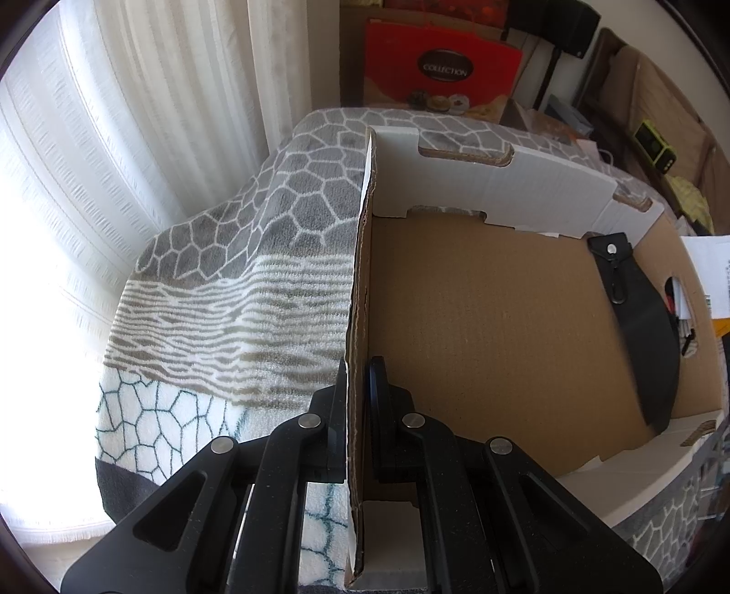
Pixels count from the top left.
Q: Which is at less depth: the surface at <276, 227> or the surface at <504, 147>?
A) the surface at <504, 147>
B) the surface at <276, 227>
A: B
Q: How far off is the surface at <431, 422> from whoever took this picture?
A) 54 mm
B) 77 mm
A: B
Q: Check the photo: how much farther is the surface at <385, 310> than the surface at <388, 411>?
A) 105 mm
B) 62 mm
A: B
